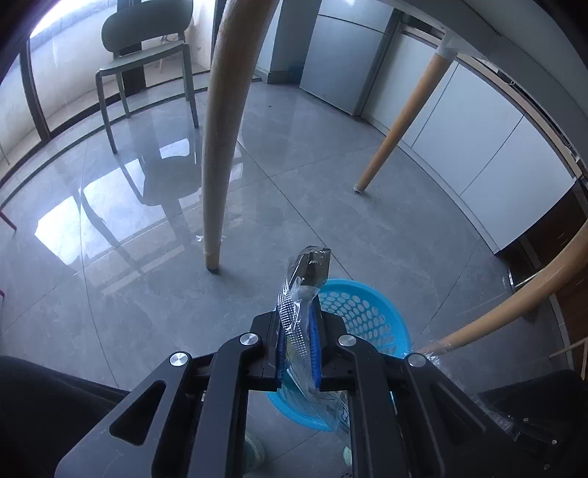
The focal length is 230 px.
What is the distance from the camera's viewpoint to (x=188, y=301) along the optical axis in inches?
21.29

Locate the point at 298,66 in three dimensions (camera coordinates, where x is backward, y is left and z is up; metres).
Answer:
(-1.303, -0.013, 1.313)

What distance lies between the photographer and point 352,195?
2.793 ft

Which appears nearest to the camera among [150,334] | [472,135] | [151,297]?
[150,334]

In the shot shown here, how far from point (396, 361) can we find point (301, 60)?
1829mm

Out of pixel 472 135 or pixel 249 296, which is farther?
pixel 472 135

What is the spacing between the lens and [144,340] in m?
0.456

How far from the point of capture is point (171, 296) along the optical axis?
1.760 feet

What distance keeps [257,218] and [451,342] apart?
0.658 metres

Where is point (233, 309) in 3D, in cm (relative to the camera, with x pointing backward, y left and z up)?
(-55.7, 16.7, -17.4)

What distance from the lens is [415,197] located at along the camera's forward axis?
3.076 ft

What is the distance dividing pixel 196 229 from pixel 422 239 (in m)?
0.834

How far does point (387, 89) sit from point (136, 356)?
1.594 meters

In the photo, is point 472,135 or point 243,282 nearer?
point 243,282

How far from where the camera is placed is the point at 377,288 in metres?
0.663

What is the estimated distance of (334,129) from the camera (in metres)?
1.103

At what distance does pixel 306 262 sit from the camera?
113 millimetres

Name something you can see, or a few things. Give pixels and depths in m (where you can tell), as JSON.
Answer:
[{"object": "clear printed plastic wrapper", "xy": [303, 290]}, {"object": "basket", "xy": [363, 316], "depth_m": 0.430}, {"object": "green chair", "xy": [146, 48]}]
